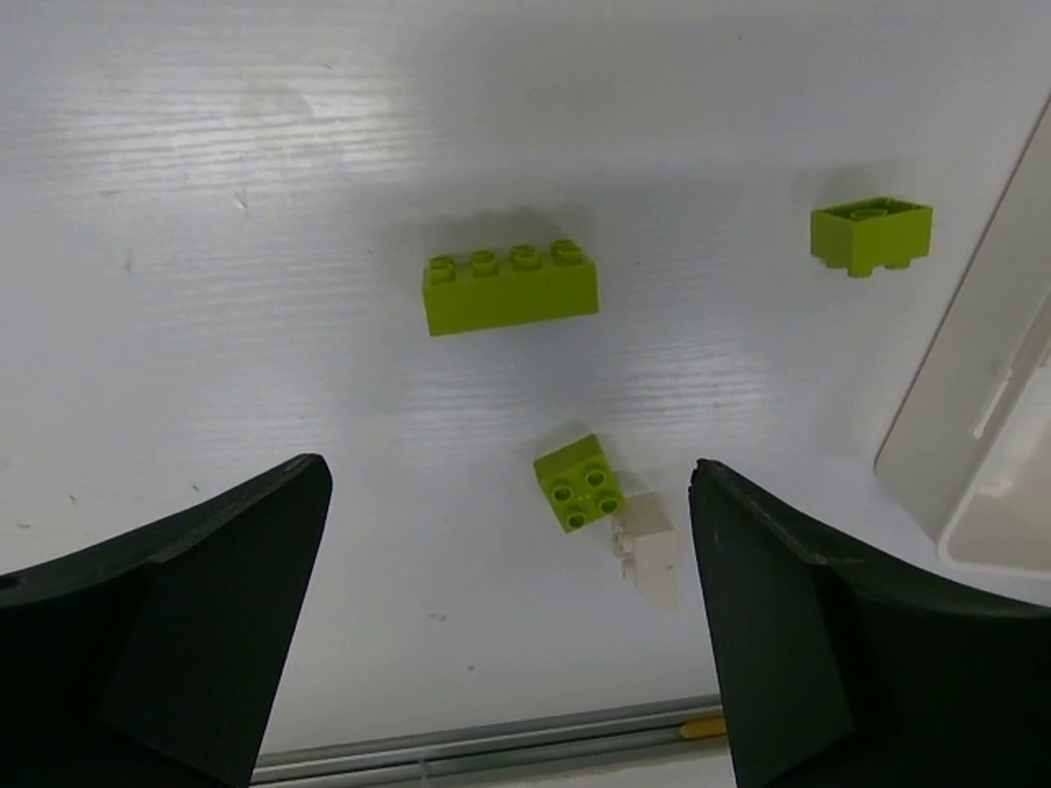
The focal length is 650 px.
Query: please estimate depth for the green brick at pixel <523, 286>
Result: approximately 23.4 cm
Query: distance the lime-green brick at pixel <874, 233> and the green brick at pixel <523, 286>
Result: approximately 13.6 cm
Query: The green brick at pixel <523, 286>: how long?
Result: approximately 6.3 cm
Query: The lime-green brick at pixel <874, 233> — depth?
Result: approximately 24.3 cm
